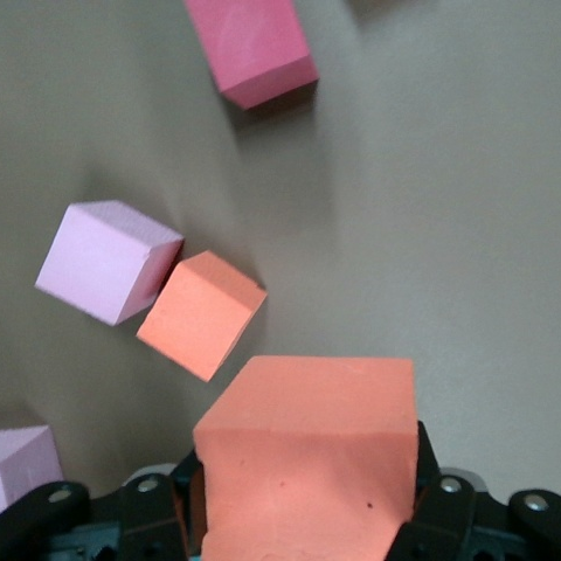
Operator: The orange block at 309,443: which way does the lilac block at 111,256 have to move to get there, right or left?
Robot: Right.
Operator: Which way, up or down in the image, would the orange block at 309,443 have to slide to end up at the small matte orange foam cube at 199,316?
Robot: Up.
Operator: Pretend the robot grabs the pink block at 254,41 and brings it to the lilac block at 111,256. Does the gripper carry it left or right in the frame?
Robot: Left.
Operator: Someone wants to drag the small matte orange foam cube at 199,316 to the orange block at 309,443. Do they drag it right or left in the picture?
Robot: Right.
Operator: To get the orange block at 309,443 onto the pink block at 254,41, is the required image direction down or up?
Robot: Up.
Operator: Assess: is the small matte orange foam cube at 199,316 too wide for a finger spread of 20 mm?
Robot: Yes.
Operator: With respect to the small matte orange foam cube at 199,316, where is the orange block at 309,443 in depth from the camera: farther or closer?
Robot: Closer.
